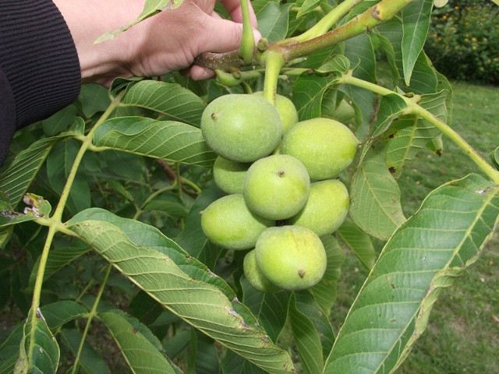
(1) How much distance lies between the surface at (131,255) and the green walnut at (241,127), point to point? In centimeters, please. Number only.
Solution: 9.9
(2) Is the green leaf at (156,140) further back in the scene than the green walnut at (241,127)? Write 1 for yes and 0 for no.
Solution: 1
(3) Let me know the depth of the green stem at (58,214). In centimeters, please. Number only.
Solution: 52.6
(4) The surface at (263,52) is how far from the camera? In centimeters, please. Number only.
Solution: 53.6
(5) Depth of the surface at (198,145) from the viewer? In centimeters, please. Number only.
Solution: 55.2
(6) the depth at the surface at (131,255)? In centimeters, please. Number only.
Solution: 46.7
